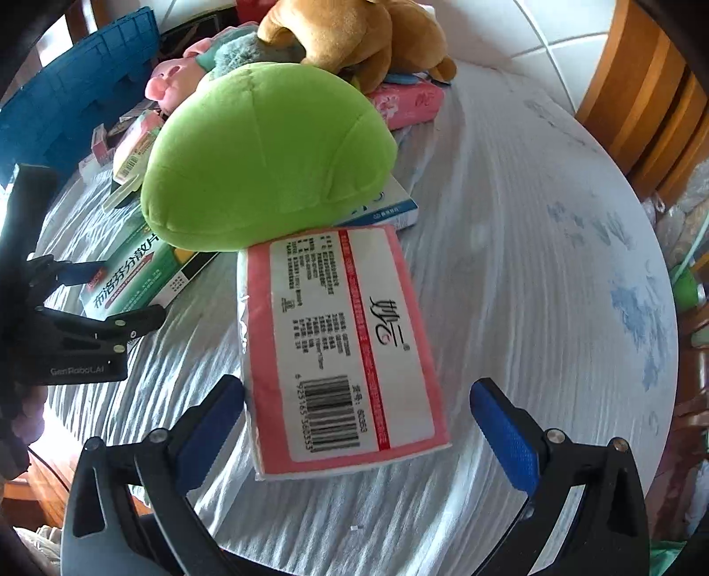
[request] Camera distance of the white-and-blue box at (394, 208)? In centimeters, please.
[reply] 18.1 centimetres.
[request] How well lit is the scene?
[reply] The scene is brightly lit, and the things on the table are easy to see.
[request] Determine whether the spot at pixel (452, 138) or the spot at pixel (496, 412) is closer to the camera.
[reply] The spot at pixel (496, 412).
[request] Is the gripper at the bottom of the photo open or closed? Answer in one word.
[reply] Open
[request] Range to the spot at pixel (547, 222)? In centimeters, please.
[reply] 20.7 centimetres.
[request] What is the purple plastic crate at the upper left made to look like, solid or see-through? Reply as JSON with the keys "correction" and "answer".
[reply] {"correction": "The crate at the upper left is blue, not purple.", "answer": "solid"}
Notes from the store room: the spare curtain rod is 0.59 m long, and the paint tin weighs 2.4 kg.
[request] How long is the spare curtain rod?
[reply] 0.59 m long
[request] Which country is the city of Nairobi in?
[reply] Nairobi is in Kenya.
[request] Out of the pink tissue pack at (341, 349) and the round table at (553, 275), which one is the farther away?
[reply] The round table.
